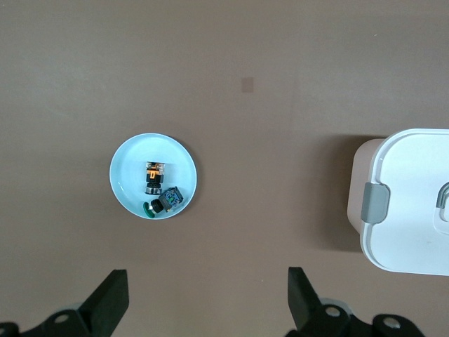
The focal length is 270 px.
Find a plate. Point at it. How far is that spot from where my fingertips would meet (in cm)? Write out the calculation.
Where the fingertips would meet: at (209, 274), depth ≈ 16.4 cm
Plate: at (141, 149), depth ≈ 57.2 cm
Forward = object depth - fingertip depth = 57.2 - 16.4 = 40.8 cm
Right of the fingertips ≈ -16.9 cm
Down from the fingertips ≈ -10.9 cm
Straight-line distance = sqrt(forward^2 + right^2 + down^2) = sqrt(40.8^2 + (-16.9)^2 + (-10.9)^2) = 45.5 cm
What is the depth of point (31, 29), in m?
0.539
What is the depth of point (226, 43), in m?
0.534
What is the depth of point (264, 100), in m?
0.552
